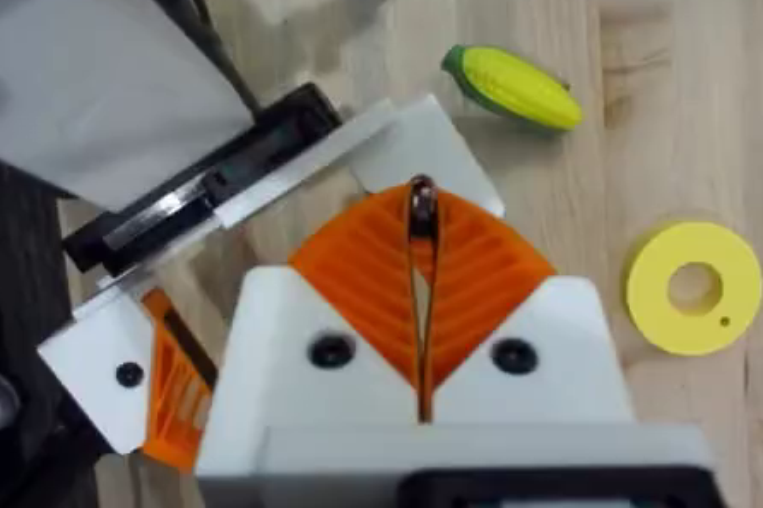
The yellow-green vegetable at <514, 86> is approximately 3.5 cm in width.
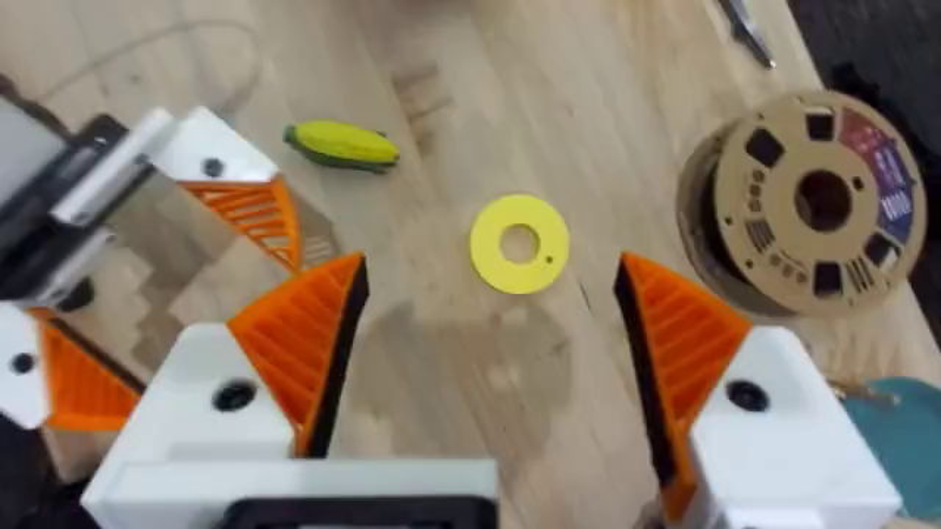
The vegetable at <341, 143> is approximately 3.5 cm in width.
